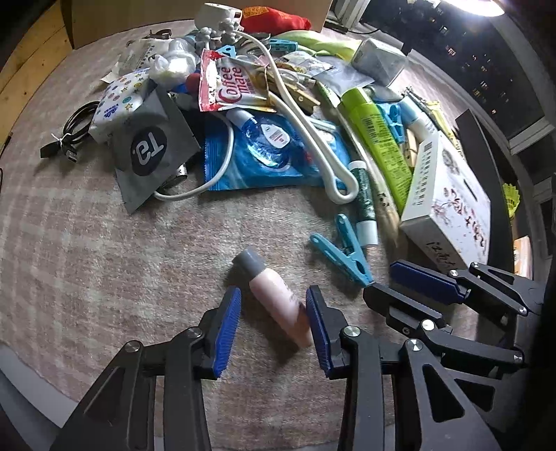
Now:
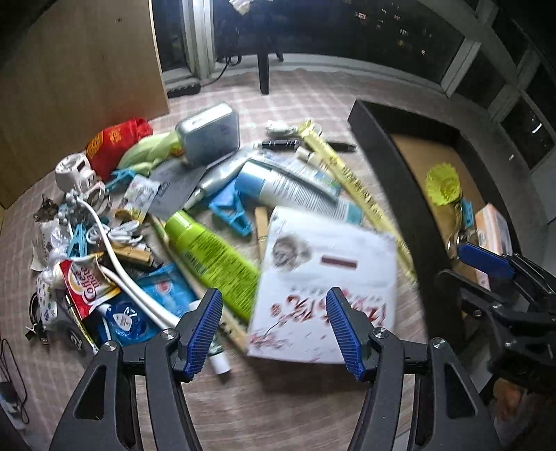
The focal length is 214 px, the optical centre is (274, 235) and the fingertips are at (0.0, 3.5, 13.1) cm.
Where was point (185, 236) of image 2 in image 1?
[367, 106]
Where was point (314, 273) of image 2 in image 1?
[461, 185]
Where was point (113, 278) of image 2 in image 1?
[274, 96]
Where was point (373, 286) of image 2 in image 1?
[482, 222]
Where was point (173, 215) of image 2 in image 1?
[354, 88]
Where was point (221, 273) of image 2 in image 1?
[387, 153]
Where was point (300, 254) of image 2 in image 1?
[455, 168]
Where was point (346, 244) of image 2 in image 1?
[472, 182]
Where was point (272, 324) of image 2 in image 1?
[444, 201]
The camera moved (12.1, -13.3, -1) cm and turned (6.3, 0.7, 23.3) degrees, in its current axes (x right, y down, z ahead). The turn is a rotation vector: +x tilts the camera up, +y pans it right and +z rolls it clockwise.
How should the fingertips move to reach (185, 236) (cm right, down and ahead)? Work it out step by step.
Match in image 1: (367, 106)
Lens distortion: too large to triangulate
Estimated depth: about 19.4 cm
Right of the camera: about -8.6 cm
Down from the camera: about 0.1 cm
Offset = (right, down, depth) - fingertips = (-8.6, 0.1, 19.4) - (0.0, 3.5, 13.1) = (-8.6, -3.4, 6.3) cm
Between the fingers? no
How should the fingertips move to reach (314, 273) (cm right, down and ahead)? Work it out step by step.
Match in image 1: (461, 185)
Lens distortion: too large to triangulate
Estimated depth: about 16.7 cm
Right of the camera = (x - centre x) * depth / focal length = (314 - 274) * 16.7 / 214 = 3.1 cm
Down from the camera = (y - centre y) * depth / focal length = (273 - 235) * 16.7 / 214 = 3.0 cm
Offset = (right, down, depth) - fingertips = (3.1, 3.0, 16.7) - (0.0, 3.5, 13.1) = (3.1, -0.5, 3.6) cm
Between the fingers? no
